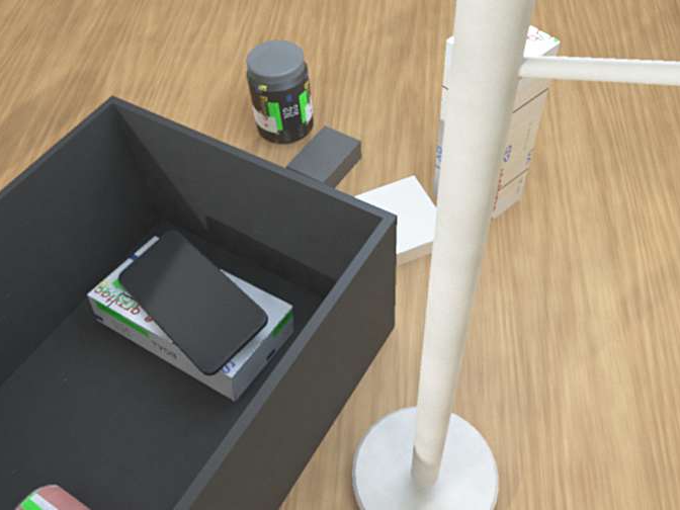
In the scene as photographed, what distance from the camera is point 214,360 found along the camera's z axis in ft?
1.819

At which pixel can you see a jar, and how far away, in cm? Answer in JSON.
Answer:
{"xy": [279, 91], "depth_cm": 73.0}

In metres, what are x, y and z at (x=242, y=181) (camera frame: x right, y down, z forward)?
(-0.086, -0.065, 0.581)

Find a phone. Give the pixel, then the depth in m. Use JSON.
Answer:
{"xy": [192, 302], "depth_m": 0.590}

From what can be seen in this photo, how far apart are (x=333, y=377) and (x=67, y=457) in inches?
9.93

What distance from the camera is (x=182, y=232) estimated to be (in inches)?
28.54

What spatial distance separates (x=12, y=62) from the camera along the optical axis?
93.1 cm

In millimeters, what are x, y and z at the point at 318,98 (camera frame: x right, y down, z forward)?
(-28, -201, 849)

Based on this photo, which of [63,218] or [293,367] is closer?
[293,367]

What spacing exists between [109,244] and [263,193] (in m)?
0.204

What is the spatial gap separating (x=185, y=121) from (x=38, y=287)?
1.016 ft

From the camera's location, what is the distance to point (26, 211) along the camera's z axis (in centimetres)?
56.8

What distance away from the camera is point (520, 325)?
0.637 m

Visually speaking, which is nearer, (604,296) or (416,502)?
(416,502)

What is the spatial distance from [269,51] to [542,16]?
0.421 m

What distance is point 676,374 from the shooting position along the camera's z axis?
0.598 meters

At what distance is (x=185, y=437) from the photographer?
1.917 ft

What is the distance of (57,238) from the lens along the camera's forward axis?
611mm

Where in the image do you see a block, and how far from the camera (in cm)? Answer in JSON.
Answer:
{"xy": [327, 157], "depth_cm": 74.4}
